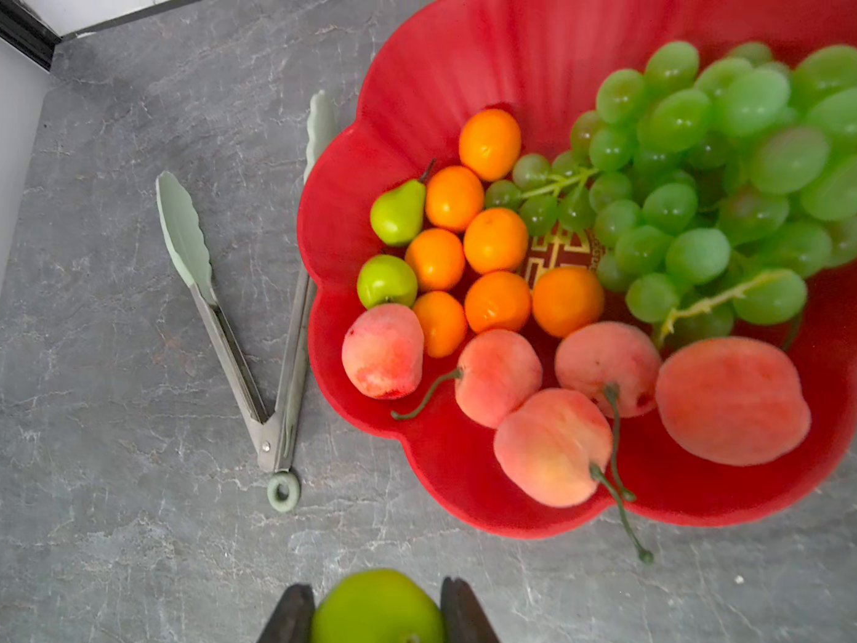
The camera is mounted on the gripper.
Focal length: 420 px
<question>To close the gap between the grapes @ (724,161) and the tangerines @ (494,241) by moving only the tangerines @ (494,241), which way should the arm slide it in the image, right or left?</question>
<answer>Right</answer>
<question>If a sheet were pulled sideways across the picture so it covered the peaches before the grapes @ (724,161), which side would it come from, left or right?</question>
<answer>Left</answer>
